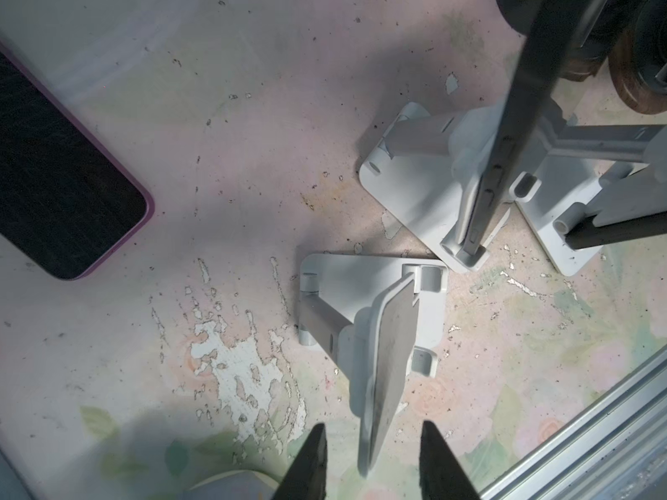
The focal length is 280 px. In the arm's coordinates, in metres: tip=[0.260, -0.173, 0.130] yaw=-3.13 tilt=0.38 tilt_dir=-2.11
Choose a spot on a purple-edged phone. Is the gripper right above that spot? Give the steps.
Purple-edged phone: pixel (58, 180)
Going straight down, the gripper lands at: (363, 418)
Gap right in the picture ~ -0.156 m
Gap up in the picture ~ 0.090 m
Picture right, in the arm's axes = (cos(yaw), sin(yaw)) = (cos(-3.13), sin(-3.13)) = (-1.000, -0.012)
Picture up, in the arm's axes = (-sin(yaw), cos(yaw)) = (0.012, -1.000)
Move = gap right * picture right + gap up * picture up = -0.156 * (-1.000, -0.012) + 0.090 * (0.012, -1.000) = (0.157, -0.088) m
Target = tip + move = (0.260, -0.173) + (0.157, -0.088) = (0.417, -0.261) m
Distance to move = sqrt(0.157**2 + (-0.088)**2) = 0.180 m
Lined up (within 0.02 m)? 0.180 >= 0.02, so no
